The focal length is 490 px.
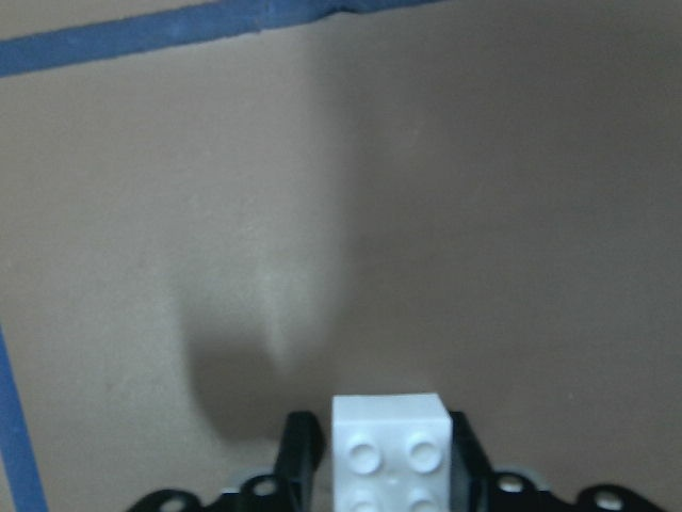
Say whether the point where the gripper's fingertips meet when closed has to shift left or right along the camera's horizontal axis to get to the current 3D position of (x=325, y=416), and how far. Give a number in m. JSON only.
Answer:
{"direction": "left", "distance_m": 0.018}

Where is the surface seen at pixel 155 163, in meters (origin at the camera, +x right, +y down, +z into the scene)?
(-0.057, -0.027, 0.148)

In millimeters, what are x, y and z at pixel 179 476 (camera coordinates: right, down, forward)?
(-53, 71, 157)

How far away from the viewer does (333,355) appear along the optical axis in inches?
6.09

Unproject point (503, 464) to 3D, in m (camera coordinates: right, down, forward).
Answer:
(0.051, 0.068, 0.159)

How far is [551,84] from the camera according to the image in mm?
148

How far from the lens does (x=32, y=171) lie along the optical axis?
14.7 centimetres

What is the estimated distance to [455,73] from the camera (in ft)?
0.481

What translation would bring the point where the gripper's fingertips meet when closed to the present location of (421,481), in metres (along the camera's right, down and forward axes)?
(0.010, 0.005, -0.021)

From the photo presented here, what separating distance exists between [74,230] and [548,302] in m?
0.147

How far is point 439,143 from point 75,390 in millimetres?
136

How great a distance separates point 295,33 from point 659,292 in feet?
0.451

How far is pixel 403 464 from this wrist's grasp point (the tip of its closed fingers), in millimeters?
22

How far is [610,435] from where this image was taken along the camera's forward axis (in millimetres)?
159

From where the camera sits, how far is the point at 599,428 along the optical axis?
0.159 m

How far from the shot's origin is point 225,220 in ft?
0.491

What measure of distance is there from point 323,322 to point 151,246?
2.25 inches

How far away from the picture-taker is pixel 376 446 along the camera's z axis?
0.456 ft

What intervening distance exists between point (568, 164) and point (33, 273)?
0.546 ft

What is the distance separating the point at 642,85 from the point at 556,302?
0.230 ft

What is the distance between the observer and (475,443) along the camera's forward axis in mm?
134
